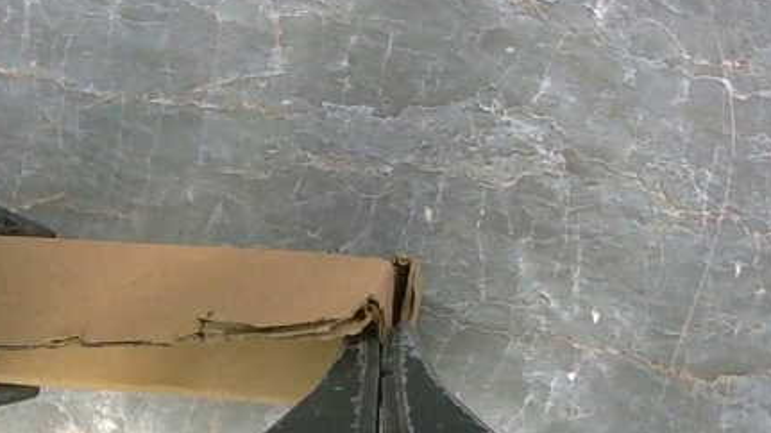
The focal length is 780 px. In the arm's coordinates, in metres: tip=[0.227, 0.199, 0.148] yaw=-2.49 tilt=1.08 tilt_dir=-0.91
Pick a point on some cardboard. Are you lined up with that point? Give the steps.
Cardboard: pixel (6, 310)
Going straight down, the gripper lands at: (396, 368)
Gap right in the picture ≈ -0.071 m
Gap up in the picture ≈ 0.005 m
Picture right, in the arm's axes = (cos(yaw), sin(yaw)) = (cos(-2.49), sin(-2.49)) = (-0.795, -0.606)
Picture up, in the arm's axes = (-sin(yaw), cos(yaw)) = (0.606, -0.795)
Move = gap right · picture right + gap up · picture up = -0.071 · (-0.795, -0.606) + 0.005 · (0.606, -0.795) = (0.059, 0.039) m
Target = tip + move = (0.227, 0.199) + (0.059, 0.039) = (0.286, 0.238) m
Length of the move = √(0.059² + 0.039²) = 0.071 m
Lined up (within 0.02 m)? 0.071 ≥ 0.02, so no
